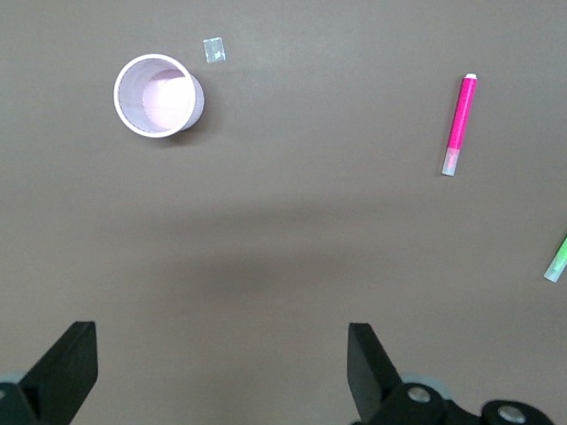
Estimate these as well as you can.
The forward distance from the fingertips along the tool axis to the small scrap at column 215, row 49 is 39cm.
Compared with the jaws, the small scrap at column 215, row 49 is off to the left.
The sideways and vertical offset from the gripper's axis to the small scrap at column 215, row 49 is 3cm left and 18cm up.
